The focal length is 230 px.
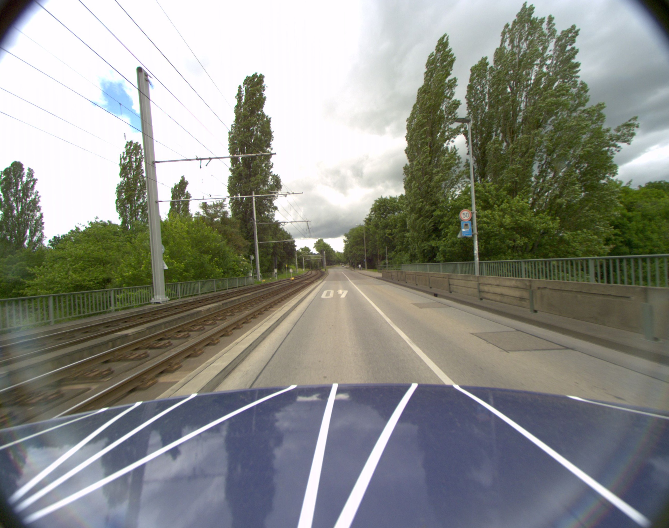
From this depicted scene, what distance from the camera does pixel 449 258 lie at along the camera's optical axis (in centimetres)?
2382

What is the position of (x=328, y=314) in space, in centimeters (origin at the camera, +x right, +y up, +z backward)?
(-25, -167, -822)

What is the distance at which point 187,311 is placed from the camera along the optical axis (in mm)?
11287

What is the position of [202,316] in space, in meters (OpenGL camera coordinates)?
(-4.87, -1.81, -8.57)

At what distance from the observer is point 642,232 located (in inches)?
1146

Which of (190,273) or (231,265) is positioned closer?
(190,273)

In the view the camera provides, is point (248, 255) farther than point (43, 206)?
No

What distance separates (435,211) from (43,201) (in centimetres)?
7115

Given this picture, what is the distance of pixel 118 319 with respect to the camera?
8.88 m

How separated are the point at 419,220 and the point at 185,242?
24879 millimetres

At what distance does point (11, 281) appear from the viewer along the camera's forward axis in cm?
2765

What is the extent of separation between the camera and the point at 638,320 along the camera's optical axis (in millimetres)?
3617

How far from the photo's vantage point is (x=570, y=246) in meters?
18.9

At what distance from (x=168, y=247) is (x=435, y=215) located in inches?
968

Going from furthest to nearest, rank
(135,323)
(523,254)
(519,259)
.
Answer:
(523,254) → (519,259) → (135,323)

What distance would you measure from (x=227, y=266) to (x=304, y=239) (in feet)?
40.8

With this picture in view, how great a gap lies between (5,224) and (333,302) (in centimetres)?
6414

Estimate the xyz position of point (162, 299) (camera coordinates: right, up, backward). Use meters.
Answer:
(-8.83, -1.69, -11.99)

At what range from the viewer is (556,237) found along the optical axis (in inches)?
854

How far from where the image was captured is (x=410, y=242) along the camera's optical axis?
3408 centimetres

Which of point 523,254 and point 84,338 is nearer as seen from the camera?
point 84,338

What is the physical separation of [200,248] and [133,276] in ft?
18.3

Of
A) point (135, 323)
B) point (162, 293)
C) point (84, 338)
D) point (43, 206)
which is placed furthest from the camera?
point (43, 206)
